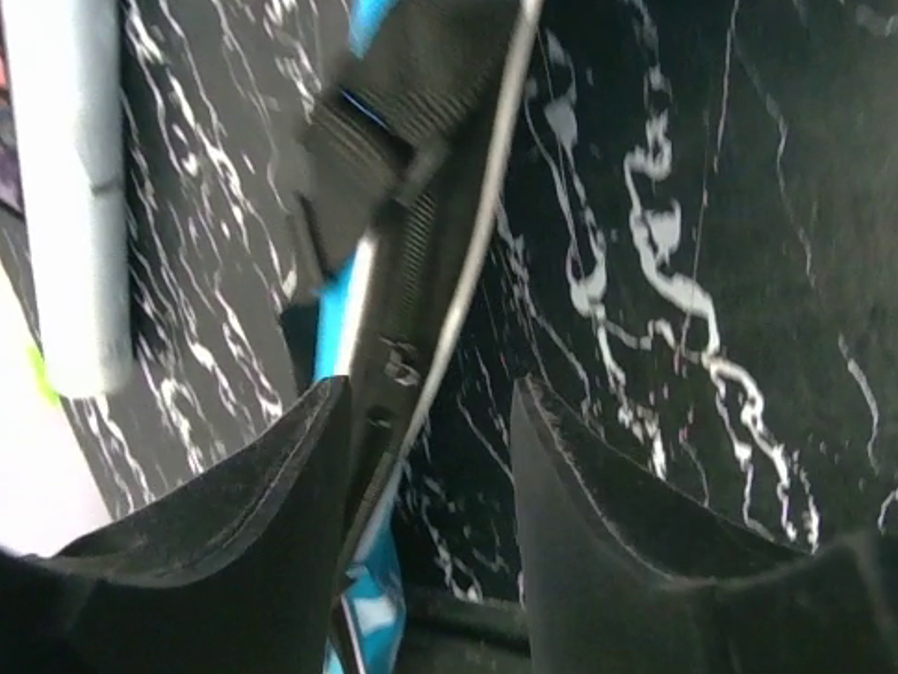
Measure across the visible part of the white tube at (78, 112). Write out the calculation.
True span ≈ 6.5 cm
Opposite edges: (16, 116), (119, 110)
Apparent span = sqrt((119 - 16)^2 + (116 - 110)^2) = 103 px
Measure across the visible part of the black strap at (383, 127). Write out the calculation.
True span ≈ 2.2 cm
Opposite edges: (328, 84), (436, 168)
Apparent span = sqrt((436 - 328)^2 + (168 - 84)^2) = 137 px
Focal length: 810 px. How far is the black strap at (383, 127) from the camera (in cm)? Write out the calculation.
Depth = focal length * true span / apparent span = 810 * 2.2 / 137 = 13.0 cm
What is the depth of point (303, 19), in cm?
41.1
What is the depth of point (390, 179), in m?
0.134
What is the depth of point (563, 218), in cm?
35.1
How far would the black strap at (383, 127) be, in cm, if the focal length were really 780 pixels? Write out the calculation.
Depth = focal length * true span / apparent span = 780 * 2.2 / 137 = 12.5 cm
